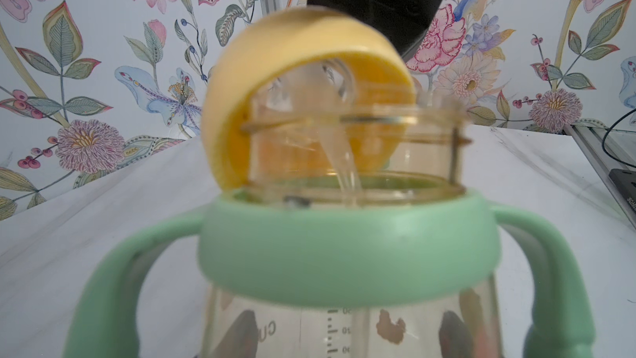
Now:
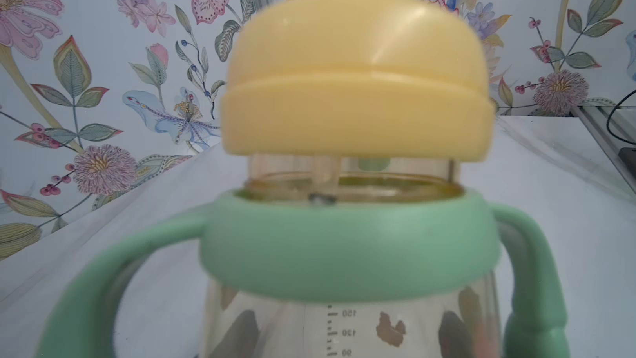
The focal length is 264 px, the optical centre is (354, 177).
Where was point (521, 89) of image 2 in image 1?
[519, 104]
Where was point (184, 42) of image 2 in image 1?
[184, 21]
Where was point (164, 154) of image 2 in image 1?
[155, 136]
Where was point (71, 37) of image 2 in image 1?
[64, 3]
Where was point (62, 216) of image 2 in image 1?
[40, 192]
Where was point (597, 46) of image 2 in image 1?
[593, 69]
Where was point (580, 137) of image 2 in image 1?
[573, 155]
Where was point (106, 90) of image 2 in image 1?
[98, 63]
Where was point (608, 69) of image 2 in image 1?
[602, 92]
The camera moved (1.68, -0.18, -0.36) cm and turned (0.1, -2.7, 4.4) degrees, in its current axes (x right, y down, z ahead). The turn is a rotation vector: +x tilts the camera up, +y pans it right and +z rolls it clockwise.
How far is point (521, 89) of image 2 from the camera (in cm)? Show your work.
Match in image 1: (519, 104)
Lens distortion: small
Without the rotation = (519, 104) rotated by (-0.1, 2.7, -4.4) degrees = (530, 89)
Disparity in x = 530 - 521 = 9 px, too small to triangulate
Depth ≈ 56.7 cm
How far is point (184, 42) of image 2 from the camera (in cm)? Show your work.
Match in image 1: (184, 21)
Lens distortion: small, but non-square pixels can throw off triangulation
Depth ≈ 56.2 cm
